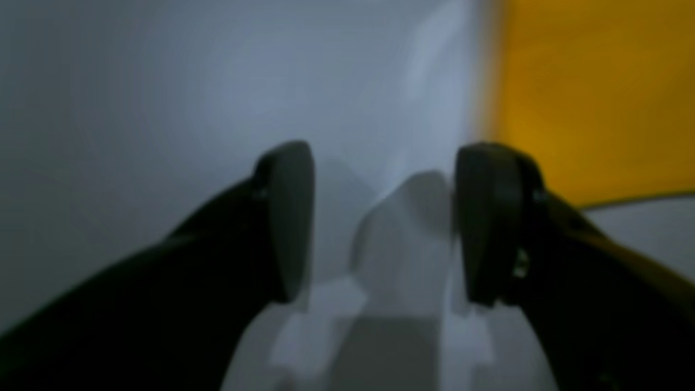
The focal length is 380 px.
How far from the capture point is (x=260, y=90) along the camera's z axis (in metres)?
0.12

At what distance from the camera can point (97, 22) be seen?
0.401 feet

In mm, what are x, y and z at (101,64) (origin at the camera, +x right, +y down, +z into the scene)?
(-73, -39, 122)

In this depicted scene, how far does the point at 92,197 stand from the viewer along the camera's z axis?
0.394 ft

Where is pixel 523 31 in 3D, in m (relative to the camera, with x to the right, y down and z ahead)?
(0.063, -0.059, 0.129)

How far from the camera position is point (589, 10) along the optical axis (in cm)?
13.0

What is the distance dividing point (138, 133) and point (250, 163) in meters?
0.03

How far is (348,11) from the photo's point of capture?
0.12 m

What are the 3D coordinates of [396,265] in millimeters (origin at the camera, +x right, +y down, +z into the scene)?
(16, 23, 123)

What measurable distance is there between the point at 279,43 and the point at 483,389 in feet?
0.43

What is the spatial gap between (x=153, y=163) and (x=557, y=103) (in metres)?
0.13

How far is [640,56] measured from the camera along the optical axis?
0.426 ft

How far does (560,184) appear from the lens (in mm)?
126

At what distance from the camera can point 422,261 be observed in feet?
0.40

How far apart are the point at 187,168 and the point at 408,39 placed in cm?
8.2

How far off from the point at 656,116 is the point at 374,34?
0.357 ft

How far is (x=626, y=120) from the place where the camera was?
0.13 m
